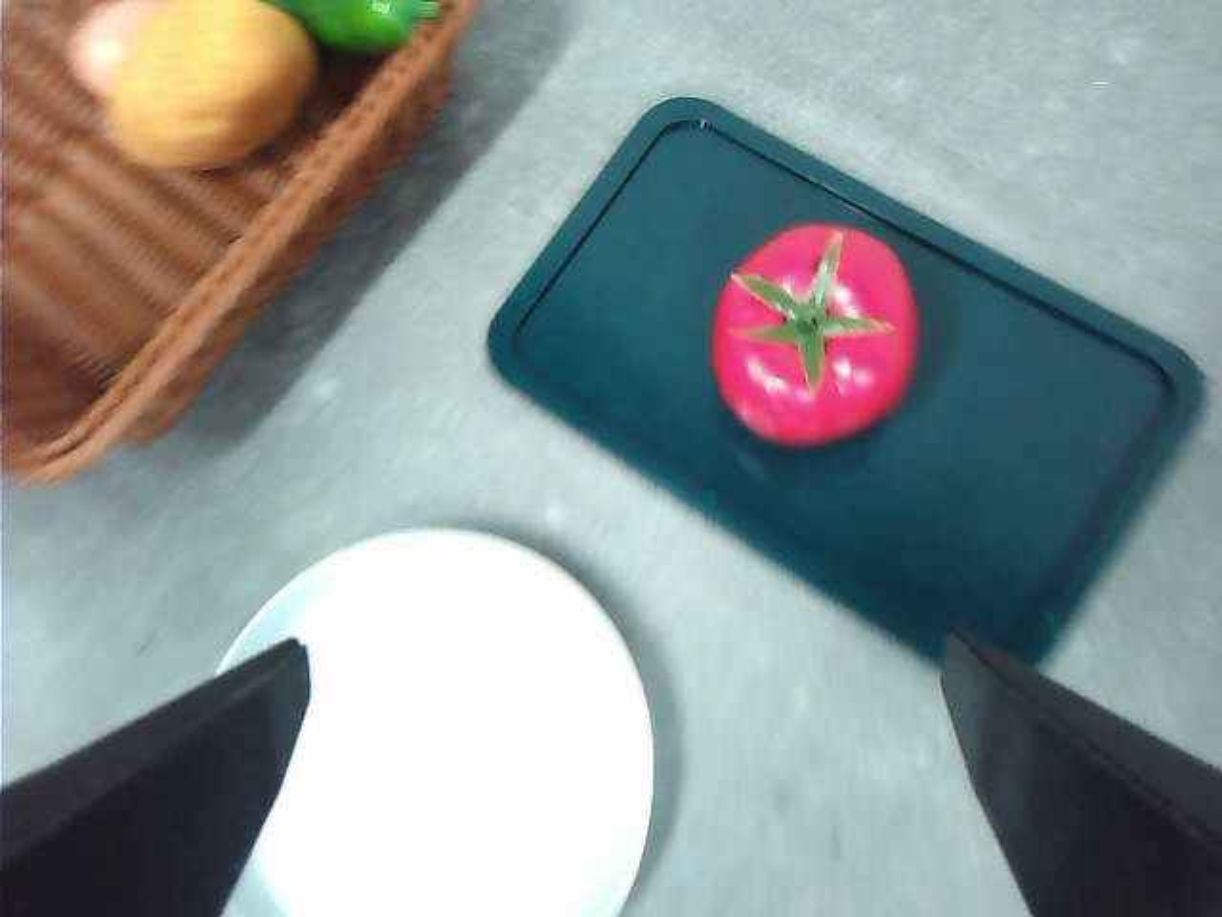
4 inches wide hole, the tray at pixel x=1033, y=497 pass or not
nope

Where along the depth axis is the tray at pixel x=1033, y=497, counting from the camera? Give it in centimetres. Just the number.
34.0

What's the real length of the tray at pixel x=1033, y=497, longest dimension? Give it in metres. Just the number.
0.262

